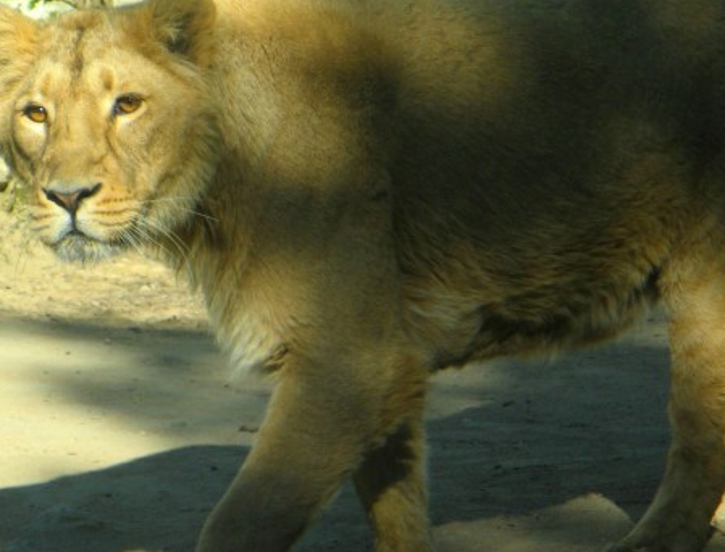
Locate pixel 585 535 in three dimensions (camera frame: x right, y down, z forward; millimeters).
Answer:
(771, 899, 5164)

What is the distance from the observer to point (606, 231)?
4795 mm

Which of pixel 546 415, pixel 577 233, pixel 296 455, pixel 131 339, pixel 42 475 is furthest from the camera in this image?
pixel 131 339

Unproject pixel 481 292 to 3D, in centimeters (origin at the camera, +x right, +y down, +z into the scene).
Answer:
(37, 5, 464)

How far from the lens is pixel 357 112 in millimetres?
4423

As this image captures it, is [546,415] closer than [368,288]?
No

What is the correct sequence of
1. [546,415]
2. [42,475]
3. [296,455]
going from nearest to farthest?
[296,455]
[42,475]
[546,415]

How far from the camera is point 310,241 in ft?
13.7

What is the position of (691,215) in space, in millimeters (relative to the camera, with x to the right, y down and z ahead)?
(1079, -199, 4894)

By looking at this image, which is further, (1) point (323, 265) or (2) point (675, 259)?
(2) point (675, 259)

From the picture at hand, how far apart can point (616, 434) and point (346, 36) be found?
2.78 metres

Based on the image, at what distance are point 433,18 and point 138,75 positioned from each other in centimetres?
103

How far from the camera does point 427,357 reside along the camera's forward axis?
14.6 feet

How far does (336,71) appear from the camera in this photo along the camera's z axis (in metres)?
4.44

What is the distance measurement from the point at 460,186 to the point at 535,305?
49cm

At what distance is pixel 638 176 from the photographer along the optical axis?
4791 millimetres

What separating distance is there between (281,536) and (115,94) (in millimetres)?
1351

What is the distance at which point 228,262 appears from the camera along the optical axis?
4.31 meters

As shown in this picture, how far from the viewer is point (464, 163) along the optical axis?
4598 millimetres

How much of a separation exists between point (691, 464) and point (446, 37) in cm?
162

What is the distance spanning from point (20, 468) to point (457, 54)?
269cm

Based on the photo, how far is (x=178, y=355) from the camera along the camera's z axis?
825 cm

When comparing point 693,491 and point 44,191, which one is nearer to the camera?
point 44,191
